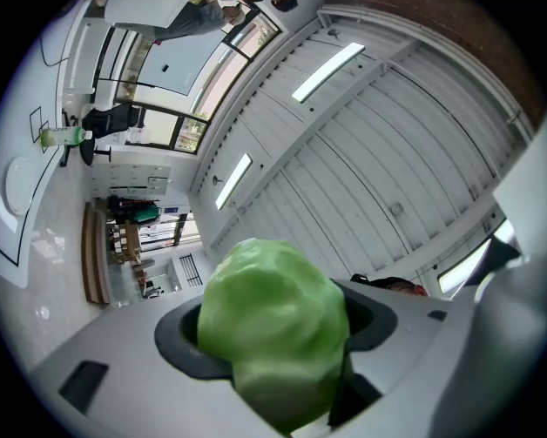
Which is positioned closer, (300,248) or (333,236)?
(333,236)

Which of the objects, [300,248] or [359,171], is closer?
[359,171]

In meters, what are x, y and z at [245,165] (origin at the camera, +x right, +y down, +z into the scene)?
(-0.410, -0.783, 1.806)

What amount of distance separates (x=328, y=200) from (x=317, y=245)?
60.3 centimetres

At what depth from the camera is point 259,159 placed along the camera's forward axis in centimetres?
210.0

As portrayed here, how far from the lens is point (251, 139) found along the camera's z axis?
2197 mm

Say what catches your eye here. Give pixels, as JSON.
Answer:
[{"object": "cabbage", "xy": [274, 323]}]

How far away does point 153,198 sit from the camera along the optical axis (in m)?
2.624

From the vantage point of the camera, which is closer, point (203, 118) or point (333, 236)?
point (333, 236)

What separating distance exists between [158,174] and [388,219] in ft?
12.958

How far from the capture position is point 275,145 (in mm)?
1885

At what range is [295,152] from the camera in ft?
5.558

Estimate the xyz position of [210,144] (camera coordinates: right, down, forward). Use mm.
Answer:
(-1535, -1819, 2773)

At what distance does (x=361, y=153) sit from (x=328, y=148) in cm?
40.1

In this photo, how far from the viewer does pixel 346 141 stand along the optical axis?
129.5cm

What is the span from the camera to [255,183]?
1934 millimetres

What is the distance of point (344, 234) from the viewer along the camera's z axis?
1439 mm

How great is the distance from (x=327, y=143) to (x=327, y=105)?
452 millimetres
